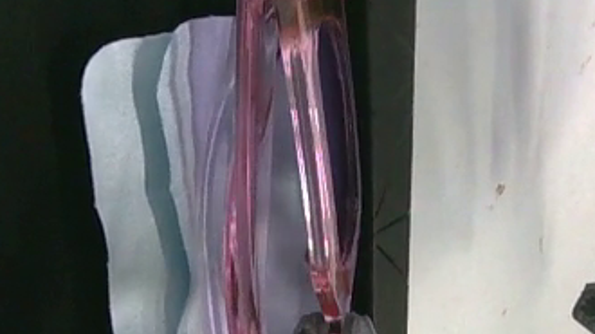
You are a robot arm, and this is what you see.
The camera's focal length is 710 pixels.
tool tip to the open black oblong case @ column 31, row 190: 6.4 centimetres
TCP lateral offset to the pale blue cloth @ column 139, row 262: left: 3.7 centimetres
